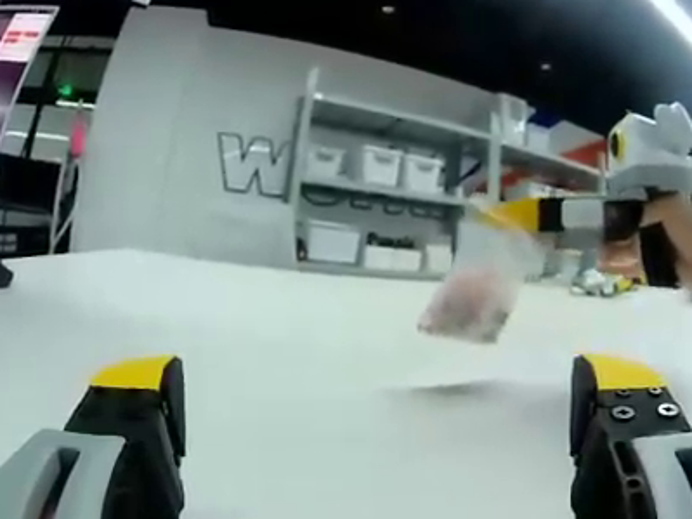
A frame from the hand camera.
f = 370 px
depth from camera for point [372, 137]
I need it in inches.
118.2 inches

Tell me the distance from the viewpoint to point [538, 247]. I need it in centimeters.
25.2 centimeters

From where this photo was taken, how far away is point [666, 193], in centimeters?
19.5 centimeters

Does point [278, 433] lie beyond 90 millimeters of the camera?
yep

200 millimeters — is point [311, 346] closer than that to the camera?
nope

